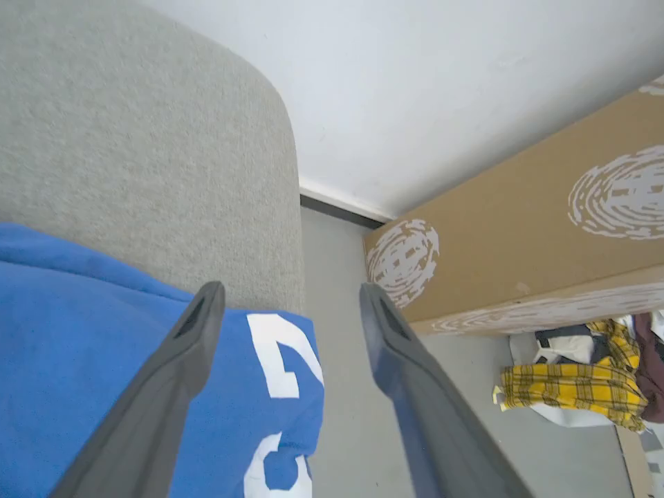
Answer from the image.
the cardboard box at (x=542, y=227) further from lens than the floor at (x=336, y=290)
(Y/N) N
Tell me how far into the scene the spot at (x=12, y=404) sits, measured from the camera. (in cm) 11.8 centimetres
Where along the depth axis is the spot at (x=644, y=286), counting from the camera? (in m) 0.538 metres
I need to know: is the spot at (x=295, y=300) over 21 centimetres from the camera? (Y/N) Y
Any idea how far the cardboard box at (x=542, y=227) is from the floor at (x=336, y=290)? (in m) 0.407 metres
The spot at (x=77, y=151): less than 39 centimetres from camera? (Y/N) Y
